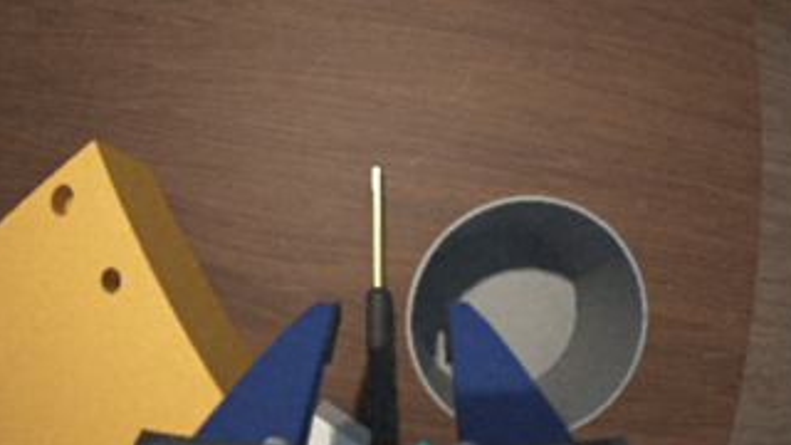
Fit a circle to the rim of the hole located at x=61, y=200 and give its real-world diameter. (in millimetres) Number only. 15
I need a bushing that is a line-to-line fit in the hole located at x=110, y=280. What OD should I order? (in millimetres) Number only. 11
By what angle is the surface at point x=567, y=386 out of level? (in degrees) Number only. 89
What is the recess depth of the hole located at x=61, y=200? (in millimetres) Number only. 11
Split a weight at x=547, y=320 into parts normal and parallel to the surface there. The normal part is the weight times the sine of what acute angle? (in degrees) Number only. 90
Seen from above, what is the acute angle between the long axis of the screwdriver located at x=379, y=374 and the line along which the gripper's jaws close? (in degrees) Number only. 89
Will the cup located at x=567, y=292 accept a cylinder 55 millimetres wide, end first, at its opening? Yep
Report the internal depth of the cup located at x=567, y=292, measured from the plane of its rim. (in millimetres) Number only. 71
